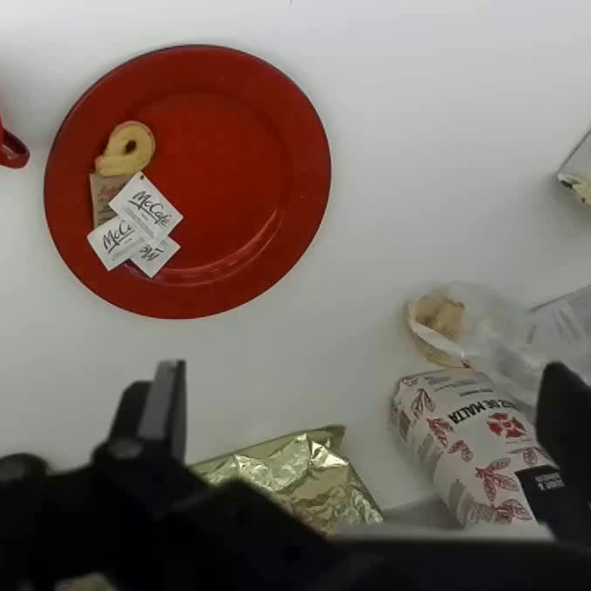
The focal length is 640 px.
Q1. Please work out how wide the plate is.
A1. About 0.249 m

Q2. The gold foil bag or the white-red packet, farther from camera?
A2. The gold foil bag

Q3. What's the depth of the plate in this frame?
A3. About 0.567 m

